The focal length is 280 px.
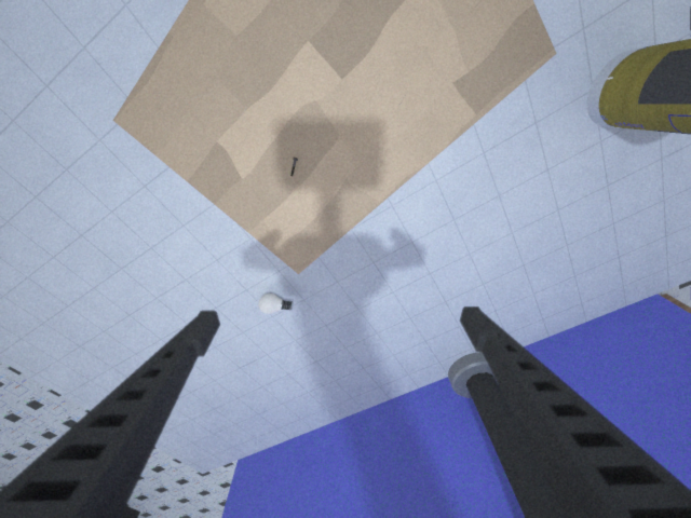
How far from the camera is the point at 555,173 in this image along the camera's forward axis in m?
0.317

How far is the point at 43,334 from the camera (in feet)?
1.350

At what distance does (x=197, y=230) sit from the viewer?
0.339m

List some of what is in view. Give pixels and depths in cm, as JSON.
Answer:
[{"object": "bulb", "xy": [273, 303], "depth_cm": 36.7}]

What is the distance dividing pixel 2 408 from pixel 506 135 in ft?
8.651

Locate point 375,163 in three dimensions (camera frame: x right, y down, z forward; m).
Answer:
(0.032, -0.103, 0.305)

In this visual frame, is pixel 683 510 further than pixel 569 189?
No

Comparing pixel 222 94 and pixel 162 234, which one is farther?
pixel 162 234

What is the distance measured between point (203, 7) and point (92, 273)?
335mm

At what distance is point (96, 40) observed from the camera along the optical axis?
250mm

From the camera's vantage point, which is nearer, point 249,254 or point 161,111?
point 161,111

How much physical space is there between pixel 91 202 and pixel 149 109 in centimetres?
13.4

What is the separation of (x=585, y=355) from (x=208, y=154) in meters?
0.640

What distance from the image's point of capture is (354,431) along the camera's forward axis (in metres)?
0.602

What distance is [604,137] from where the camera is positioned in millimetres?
299

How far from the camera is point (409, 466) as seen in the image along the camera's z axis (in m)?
0.493

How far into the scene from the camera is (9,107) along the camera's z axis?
27.3 centimetres

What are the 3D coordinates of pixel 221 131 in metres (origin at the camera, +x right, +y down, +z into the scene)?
(-0.125, -0.130, 0.286)
